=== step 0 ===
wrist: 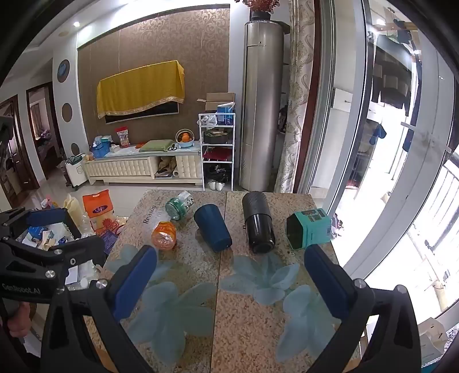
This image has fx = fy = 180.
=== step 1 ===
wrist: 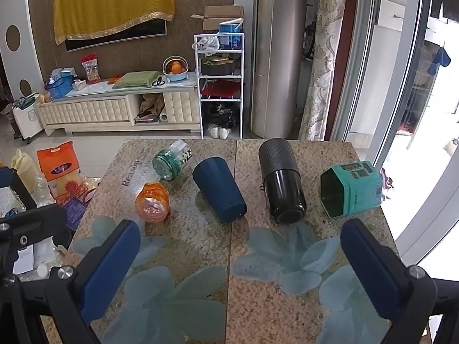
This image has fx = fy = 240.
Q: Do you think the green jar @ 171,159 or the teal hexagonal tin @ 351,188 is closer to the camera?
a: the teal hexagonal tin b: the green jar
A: a: the teal hexagonal tin
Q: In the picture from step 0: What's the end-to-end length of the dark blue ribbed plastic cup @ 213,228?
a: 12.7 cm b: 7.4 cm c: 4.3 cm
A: a: 12.7 cm
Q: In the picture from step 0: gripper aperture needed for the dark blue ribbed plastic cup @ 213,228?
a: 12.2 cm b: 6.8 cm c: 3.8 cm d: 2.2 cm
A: b: 6.8 cm
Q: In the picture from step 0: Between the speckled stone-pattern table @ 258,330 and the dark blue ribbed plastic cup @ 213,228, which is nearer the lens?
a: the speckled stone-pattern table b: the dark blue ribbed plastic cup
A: a: the speckled stone-pattern table
